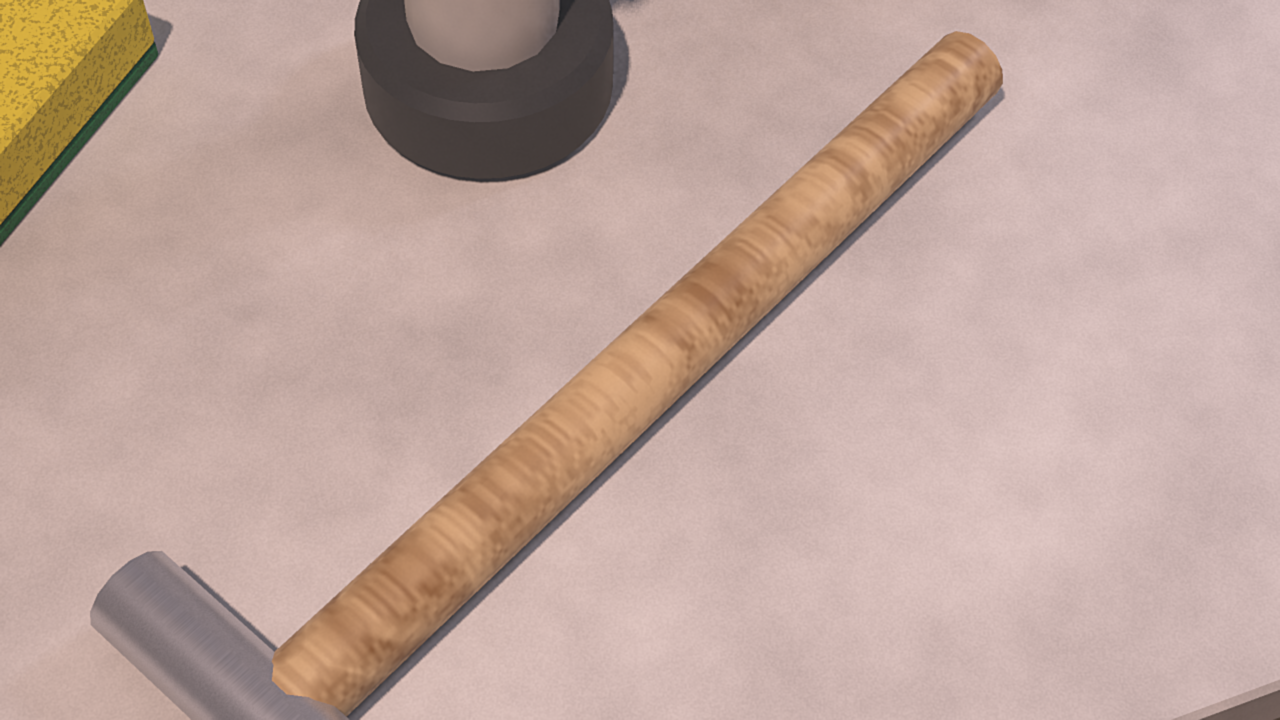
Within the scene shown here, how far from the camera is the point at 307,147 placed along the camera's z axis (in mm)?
614

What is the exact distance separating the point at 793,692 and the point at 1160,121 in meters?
0.238

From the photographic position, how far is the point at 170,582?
0.501 metres

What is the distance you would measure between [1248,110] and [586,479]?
26.1 cm

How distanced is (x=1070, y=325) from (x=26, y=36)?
0.331m

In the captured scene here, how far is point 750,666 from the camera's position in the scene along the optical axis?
1.698 feet

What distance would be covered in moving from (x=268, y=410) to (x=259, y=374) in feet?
0.043

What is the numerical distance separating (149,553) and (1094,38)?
1.153ft

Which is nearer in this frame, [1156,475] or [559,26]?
[1156,475]

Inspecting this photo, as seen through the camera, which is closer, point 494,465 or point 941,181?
point 494,465

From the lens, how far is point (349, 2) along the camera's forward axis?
2.128 feet

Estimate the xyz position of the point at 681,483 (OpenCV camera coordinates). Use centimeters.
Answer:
(1.2, 3.5, 54.8)

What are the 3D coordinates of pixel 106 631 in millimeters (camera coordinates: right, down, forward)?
(-139, 71, 501)

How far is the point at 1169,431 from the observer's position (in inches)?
22.07

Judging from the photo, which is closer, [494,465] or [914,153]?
[494,465]

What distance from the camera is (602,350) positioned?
1.806 ft

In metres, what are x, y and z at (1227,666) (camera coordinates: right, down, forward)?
(0.159, 0.083, 0.520)

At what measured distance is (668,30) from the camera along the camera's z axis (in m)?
0.644

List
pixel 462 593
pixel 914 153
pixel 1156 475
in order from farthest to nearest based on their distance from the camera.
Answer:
pixel 914 153, pixel 1156 475, pixel 462 593

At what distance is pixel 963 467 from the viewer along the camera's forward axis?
553mm

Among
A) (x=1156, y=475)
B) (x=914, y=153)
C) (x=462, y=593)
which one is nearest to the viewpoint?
(x=462, y=593)

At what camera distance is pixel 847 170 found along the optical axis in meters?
0.580

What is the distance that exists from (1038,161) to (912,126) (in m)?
0.051
